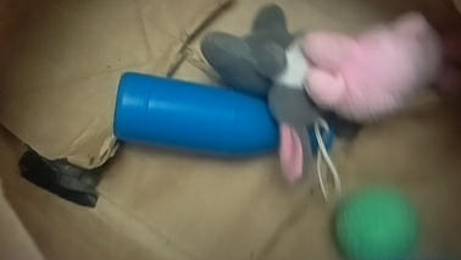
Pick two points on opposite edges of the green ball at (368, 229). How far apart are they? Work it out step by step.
Physical size ≈ 4.8 cm
Opposite edges: (333, 229), (418, 229)
Size in pixels = 418 - 333 = 85 px
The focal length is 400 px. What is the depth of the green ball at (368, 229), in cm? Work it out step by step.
Distance from the camera = focal length · physical size / size in pixels = 400 · 4.8 / 85 = 22.6 cm
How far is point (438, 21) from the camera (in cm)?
20.5
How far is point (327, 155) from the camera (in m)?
0.227
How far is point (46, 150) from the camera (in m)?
0.248
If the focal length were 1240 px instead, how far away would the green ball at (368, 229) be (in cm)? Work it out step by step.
Distance from the camera = focal length · physical size / size in pixels = 1240 · 4.8 / 85 = 70.0 cm
